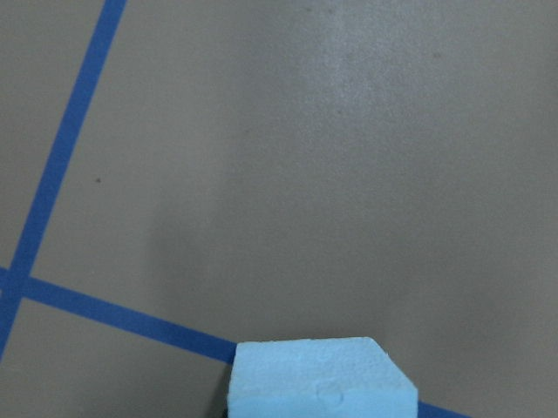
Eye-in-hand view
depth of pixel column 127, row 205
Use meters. 0.190 meters.
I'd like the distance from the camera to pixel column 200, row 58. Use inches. Roughly 7.6 inches from the viewpoint.
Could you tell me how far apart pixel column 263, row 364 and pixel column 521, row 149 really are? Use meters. Estimated: 0.159 meters.
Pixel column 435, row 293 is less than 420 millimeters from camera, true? yes
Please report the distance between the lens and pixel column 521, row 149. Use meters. It's roughly 0.196 meters from the lens.
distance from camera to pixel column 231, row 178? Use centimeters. I'd say 19.2 centimeters.
